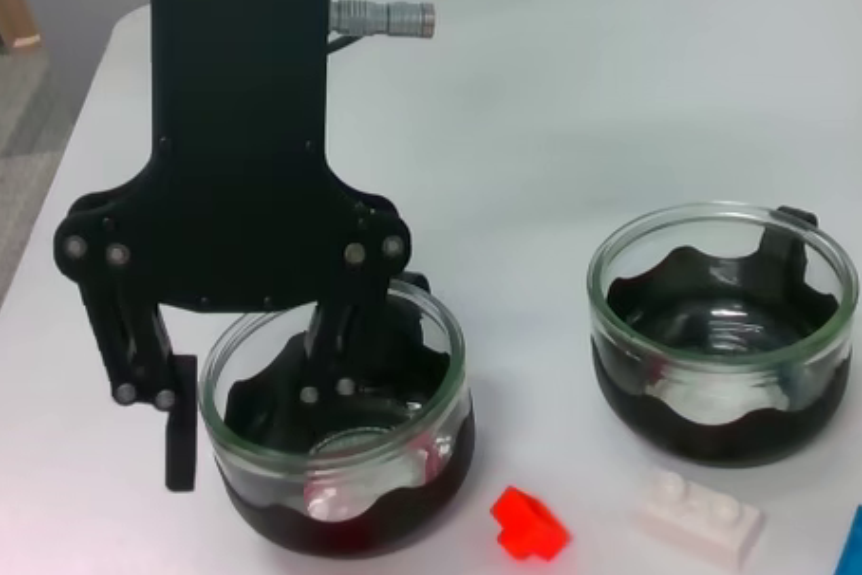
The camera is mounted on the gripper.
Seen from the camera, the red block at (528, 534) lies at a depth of 12 inches.
